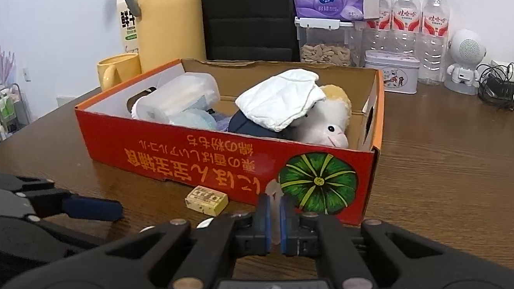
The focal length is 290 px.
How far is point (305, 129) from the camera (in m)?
0.269
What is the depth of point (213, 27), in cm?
59.9
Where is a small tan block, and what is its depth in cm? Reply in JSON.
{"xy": [203, 200], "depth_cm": 23.3}
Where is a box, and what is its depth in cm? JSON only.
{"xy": [242, 167], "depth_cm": 22.3}
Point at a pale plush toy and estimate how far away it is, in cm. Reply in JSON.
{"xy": [324, 124], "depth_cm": 27.7}
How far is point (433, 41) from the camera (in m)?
0.503
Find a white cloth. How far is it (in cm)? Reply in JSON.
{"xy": [285, 97], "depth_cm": 26.2}
